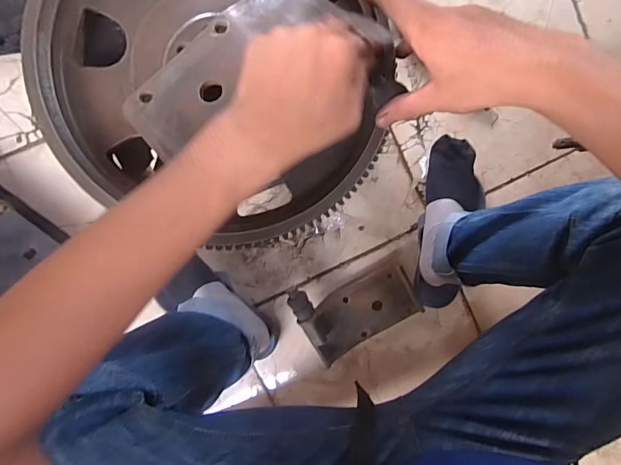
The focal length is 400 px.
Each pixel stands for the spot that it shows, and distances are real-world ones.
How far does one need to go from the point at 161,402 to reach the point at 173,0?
1.183 ft

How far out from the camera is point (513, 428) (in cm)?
38.4

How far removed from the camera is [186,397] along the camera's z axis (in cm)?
40.3

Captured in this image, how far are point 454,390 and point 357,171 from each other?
25.7 centimetres

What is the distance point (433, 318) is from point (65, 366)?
62.6 cm

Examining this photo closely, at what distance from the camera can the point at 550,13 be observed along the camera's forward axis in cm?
68.7

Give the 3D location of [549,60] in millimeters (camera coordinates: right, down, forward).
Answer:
(148, -107, 234)

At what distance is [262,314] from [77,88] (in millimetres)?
451

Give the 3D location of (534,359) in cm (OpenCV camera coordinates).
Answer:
(21.5, 12.2, 36.2)

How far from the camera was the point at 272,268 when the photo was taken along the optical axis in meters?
0.715

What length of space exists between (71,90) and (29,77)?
33 mm

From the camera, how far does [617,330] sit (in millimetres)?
303

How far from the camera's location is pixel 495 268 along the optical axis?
48.5 centimetres

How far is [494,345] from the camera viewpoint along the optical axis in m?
0.405

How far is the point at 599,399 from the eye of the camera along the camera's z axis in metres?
0.322

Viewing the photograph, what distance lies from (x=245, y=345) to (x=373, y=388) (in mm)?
295

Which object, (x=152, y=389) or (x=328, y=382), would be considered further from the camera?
(x=328, y=382)

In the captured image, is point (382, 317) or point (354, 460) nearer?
point (354, 460)

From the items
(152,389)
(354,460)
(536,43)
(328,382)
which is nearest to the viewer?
(536,43)

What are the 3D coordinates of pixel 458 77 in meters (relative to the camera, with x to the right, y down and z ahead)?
(0.106, -0.111, 0.275)

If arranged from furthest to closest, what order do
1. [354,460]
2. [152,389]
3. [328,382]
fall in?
[328,382] → [354,460] → [152,389]

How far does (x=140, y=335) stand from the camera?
44.8cm

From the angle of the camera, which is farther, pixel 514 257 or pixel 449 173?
pixel 449 173
